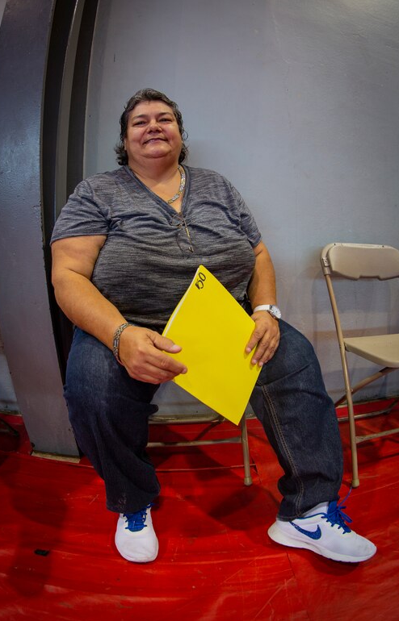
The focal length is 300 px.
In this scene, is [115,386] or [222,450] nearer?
[115,386]

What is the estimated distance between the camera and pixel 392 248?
1606 mm

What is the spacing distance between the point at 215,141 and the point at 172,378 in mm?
1268

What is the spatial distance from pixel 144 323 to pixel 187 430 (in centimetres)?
82

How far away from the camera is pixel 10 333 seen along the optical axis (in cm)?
132

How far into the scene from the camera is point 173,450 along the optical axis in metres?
1.44

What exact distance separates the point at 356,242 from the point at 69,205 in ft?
4.89

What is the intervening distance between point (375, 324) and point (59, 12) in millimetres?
2162

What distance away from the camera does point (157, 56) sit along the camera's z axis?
1474mm

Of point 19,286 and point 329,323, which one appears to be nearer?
point 19,286

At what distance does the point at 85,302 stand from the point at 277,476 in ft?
3.38

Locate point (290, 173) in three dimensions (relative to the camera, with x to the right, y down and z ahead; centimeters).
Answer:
(47, -71, 158)

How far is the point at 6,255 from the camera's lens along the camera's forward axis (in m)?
1.26

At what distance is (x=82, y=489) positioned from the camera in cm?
120

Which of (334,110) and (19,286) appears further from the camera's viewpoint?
(334,110)

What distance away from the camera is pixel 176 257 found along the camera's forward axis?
0.98m

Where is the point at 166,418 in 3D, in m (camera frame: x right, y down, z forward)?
(-0.18, 0.59, 1.63)

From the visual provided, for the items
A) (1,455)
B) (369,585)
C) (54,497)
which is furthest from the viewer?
(1,455)

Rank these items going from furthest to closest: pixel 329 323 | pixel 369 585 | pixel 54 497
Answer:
pixel 329 323, pixel 54 497, pixel 369 585

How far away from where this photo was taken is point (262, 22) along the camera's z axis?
1.51m

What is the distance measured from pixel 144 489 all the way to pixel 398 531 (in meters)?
0.83

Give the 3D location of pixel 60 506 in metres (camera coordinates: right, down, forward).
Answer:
(-0.51, 0.72, 1.11)

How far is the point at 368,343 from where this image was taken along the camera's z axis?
135 cm
